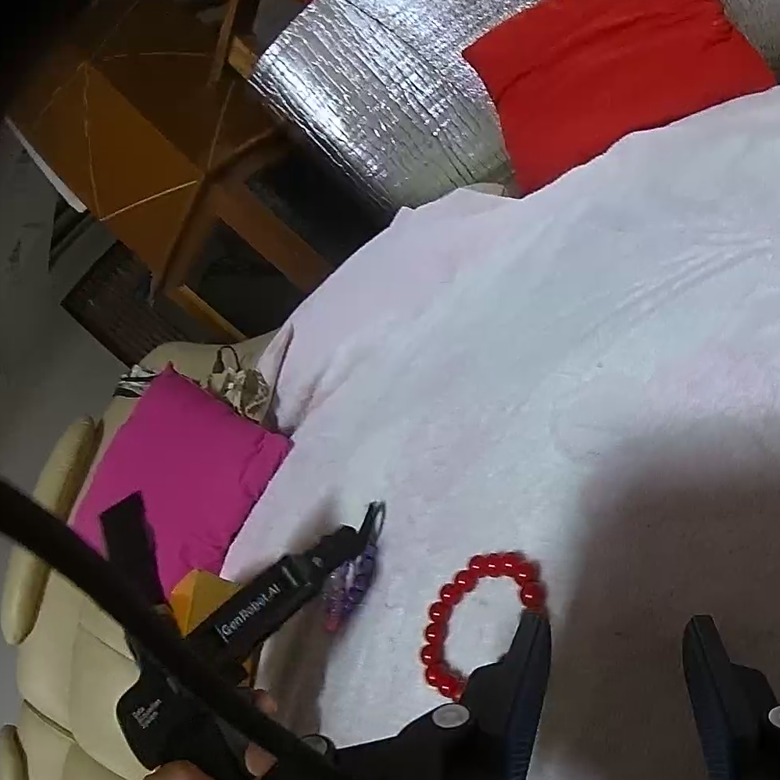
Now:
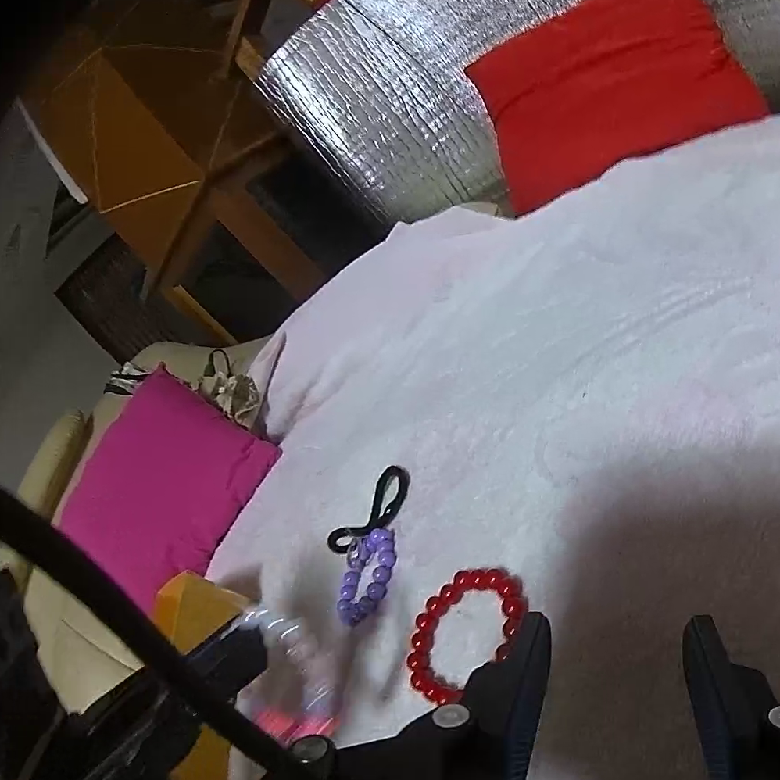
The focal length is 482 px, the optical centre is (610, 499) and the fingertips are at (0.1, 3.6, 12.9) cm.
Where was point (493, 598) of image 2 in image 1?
[509, 583]
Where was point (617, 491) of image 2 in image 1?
[641, 463]
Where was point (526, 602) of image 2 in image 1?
[545, 587]
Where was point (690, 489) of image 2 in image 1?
[720, 458]
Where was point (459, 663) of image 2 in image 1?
[476, 653]
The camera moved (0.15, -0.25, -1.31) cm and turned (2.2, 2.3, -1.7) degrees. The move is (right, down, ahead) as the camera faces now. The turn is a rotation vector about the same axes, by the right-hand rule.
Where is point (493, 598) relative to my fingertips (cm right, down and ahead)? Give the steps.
In image 1: (509, 583)
Lens distortion: small
Without the rotation = (509, 583) rotated by (-2.2, -2.3, 1.7) degrees = (485, 600)
Shift in x = 485 − 493 = -8 px, too small to triangulate
Depth by eye ≈ 19.1 cm
Right of the camera ≈ -4.8 cm
Down from the camera ≈ 4.0 cm
Offset = (right, down, depth) − fingertips = (-4.8, 4.0, 19.1) − (0.1, 3.6, 12.9) = (-4.9, 0.4, 6.2) cm
Would the fingertips close on that exact spot? no
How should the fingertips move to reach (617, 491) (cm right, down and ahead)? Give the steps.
In image 1: (641, 463)
Lens distortion: small
Without the rotation = (641, 463) rotated by (-2.2, -2.3, 1.7) degrees = (622, 482)
Shift in y = 482 − 491 = -9 px, too small to triangulate
Depth by eye ≈ 18.8 cm
Right of the camera = (x − centre x) × depth ÷ focal length = (617 − 610) × 18.8 ÷ 482 = 0.3 cm
Down from the camera = (y − centre y) × depth ÷ focal length = (491 − 499) × 18.8 ÷ 482 = -0.3 cm
Offset = (right, down, depth) − fingertips = (0.3, -0.3, 18.8) − (0.1, 3.6, 12.9) = (0.2, -3.9, 5.9) cm
Would the fingertips close on that exact spot? no
